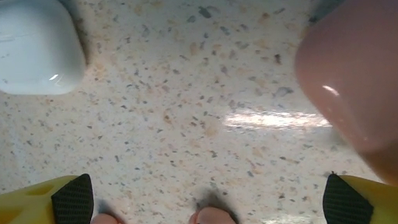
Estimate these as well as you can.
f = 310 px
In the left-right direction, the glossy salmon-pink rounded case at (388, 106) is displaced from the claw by 46 mm to the right.
